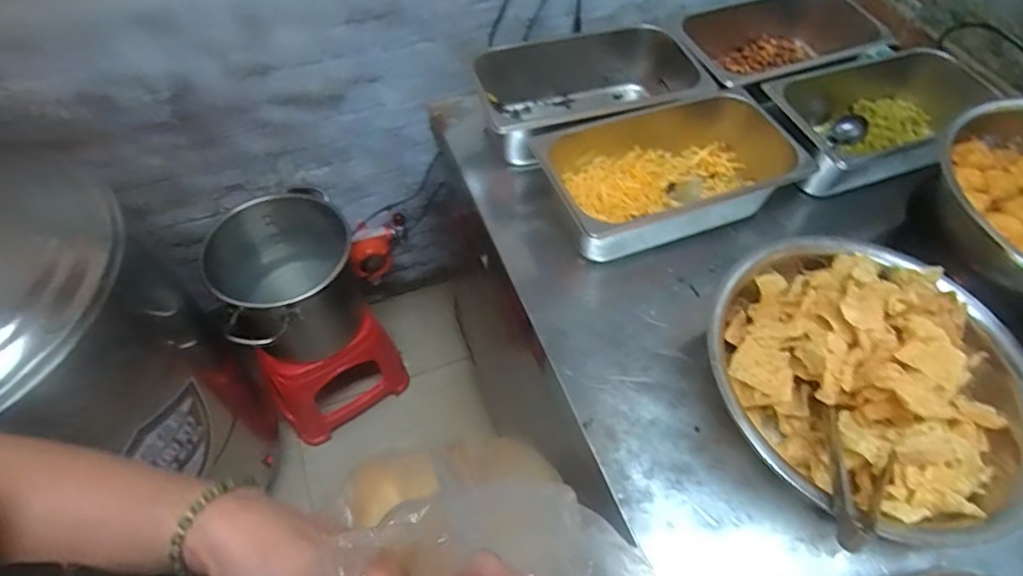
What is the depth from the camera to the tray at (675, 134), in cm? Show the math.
Opposite edges: (564, 210), (793, 139)
Real size parallel to the image plane ≈ 30.9 cm
Size in the image = √((793 − 564)² + (210 − 139)²) = 240 px
Focal length ≈ 560 px
Distance from the camera = focal length × real size ÷ size in the image = 560 × 30.9 ÷ 240 = 72.1 cm
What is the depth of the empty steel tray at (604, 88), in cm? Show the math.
Opposite edges: (488, 124), (680, 44)
Real size parallel to the image plane ≈ 30.1 cm
Size in the image = √((680 − 488)² + (124 − 44)²) = 208 px
Distance from the camera = focal length × real size ÷ size in the image = 560 × 30.1 ÷ 208 = 81.0 cm
